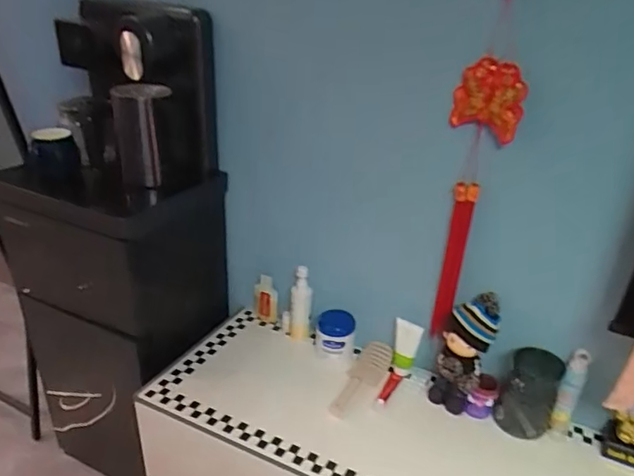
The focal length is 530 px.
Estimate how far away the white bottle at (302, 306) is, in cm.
127.6
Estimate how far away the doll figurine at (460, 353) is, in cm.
111.7
